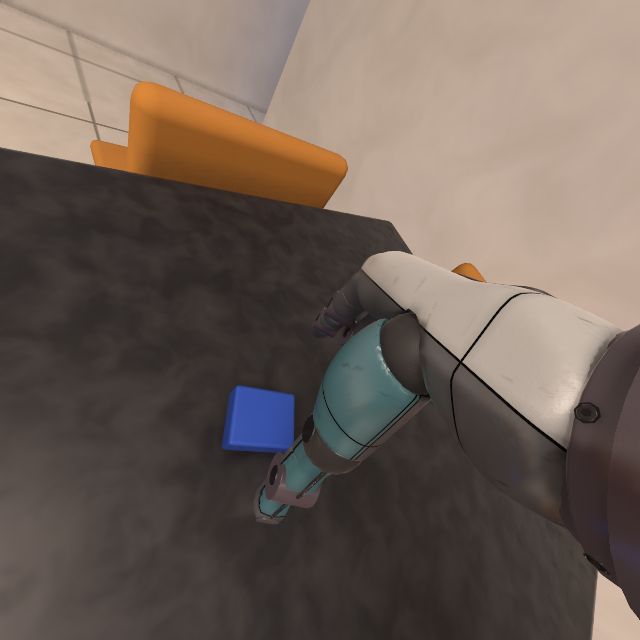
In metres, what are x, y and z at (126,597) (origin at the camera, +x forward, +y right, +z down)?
(0.197, -0.138, 0.198)

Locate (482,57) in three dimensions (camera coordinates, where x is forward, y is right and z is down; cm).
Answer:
(113.0, 66.6, -107.5)

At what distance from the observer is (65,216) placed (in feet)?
1.030

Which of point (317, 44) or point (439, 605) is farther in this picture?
point (317, 44)

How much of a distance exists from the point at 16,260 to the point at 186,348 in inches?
6.86

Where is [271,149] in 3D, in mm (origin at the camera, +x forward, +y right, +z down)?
(513, -90, -317)

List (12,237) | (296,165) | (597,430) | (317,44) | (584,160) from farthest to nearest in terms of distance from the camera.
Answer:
1. (317,44)
2. (584,160)
3. (296,165)
4. (12,237)
5. (597,430)

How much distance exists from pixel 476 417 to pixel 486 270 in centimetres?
136.8

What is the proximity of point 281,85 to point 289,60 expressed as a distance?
0.500 ft

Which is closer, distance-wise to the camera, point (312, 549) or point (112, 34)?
point (312, 549)

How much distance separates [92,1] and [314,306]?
8.405 ft

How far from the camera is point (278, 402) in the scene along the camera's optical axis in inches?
12.05

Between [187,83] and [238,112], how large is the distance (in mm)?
396

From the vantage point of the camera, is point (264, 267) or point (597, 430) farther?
point (264, 267)

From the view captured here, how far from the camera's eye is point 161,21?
71.30 inches

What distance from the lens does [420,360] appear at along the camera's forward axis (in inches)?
3.45

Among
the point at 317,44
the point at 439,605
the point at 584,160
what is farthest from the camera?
the point at 317,44

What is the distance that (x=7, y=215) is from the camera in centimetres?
28.2

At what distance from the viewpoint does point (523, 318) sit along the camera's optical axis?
0.068 meters

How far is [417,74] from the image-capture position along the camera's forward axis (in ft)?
4.353

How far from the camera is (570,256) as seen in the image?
1.014 metres

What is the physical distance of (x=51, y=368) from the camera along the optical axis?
0.785 ft

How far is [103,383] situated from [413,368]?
11.21 inches
